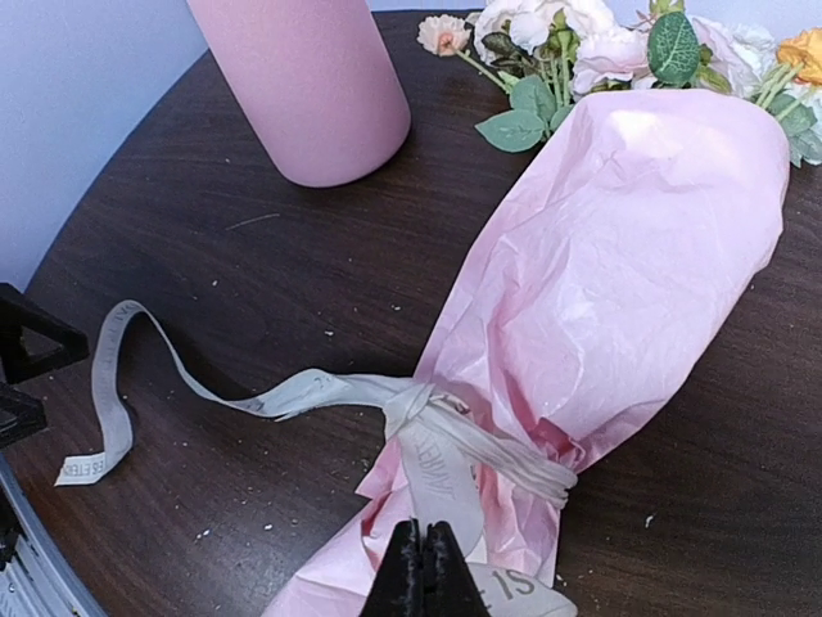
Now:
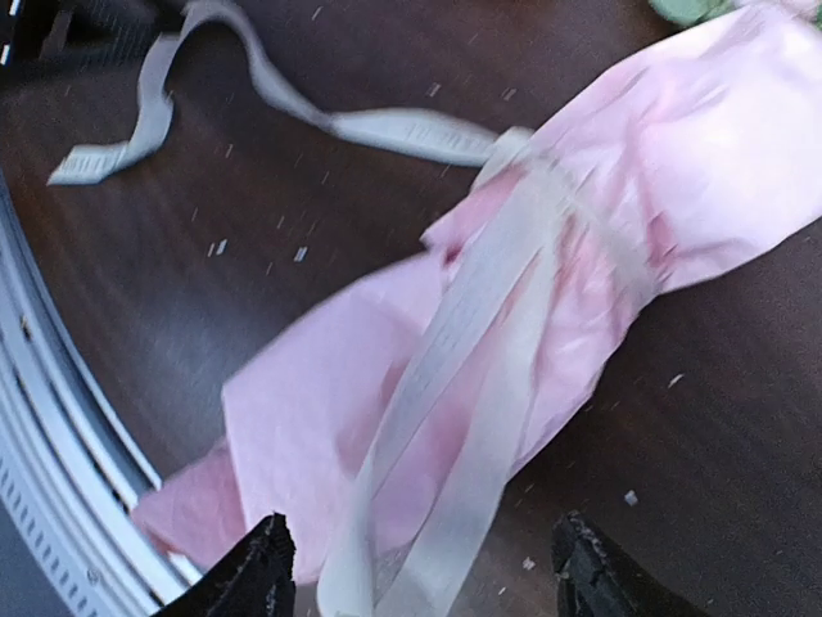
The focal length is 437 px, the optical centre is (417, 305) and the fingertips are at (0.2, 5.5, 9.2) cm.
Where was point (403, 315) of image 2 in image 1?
[343, 591]
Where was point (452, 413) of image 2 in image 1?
out of view
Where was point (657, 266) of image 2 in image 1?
[567, 453]
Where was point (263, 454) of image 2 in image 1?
out of view
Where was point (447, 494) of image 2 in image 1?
out of view
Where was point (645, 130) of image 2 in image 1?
[504, 328]
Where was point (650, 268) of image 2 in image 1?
[560, 458]
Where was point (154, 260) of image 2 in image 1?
[160, 552]
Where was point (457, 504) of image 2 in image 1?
out of view
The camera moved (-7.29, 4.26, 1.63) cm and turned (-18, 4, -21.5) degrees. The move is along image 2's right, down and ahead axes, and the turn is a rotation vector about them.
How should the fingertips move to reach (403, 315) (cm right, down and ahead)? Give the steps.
Match in image 1: (343, 591)
Lens distortion: too large to triangulate
Depth ≈ 16.8 cm
Right of the camera = (x - centre x) · depth / focal length = (403 - 417) · 16.8 / 437 = -0.5 cm
Down from the camera = (y - centre y) · depth / focal length = (315 - 305) · 16.8 / 437 = 0.4 cm
Offset = (right, down, depth) - fingertips = (-0.5, 0.4, 16.8) - (0.2, 5.5, 9.2) = (-0.7, -5.1, 7.6) cm
Is that point where the fingertips would close? no
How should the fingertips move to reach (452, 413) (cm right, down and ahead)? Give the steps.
Match in image 1: out of view, so can't triangulate
Depth ≈ 15.8 cm
Right of the camera = (x - centre x) · depth / focal length = (452 - 417) · 15.8 / 437 = 1.3 cm
Down from the camera = (y - centre y) · depth / focal length = (413 - 305) · 15.8 / 437 = 3.9 cm
Offset = (right, down, depth) - fingertips = (1.3, 3.9, 15.8) - (0.2, 5.5, 9.2) = (1.1, -1.6, 6.6) cm
Is that point where the fingertips would close? no
